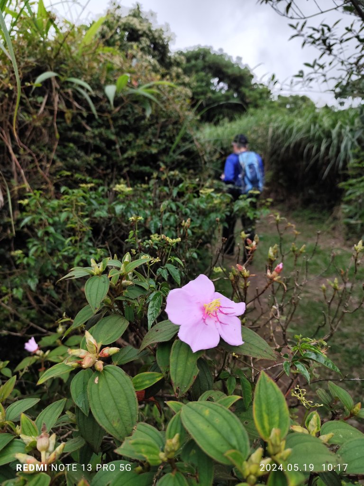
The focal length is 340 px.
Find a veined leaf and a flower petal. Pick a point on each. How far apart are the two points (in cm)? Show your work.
Veined leaf: pixel (215, 429), depth ≈ 25.2 cm
Flower petal: pixel (199, 336), depth ≈ 32.0 cm
Offset across the image ≈ 5.1 cm
Depth offset = 32.0 - 25.2 = 6.8 cm
Total distance = sqrt(offset across the image^2 + depth offset^2) = sqrt(5.1^2 + 6.8^2) = 8.5 cm
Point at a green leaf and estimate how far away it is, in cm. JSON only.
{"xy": [113, 401], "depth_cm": 29.8}
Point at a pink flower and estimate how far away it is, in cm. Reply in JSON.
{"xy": [204, 315], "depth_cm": 33.1}
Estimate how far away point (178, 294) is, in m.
0.336
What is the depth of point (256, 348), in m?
0.326
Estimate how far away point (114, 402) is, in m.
0.298
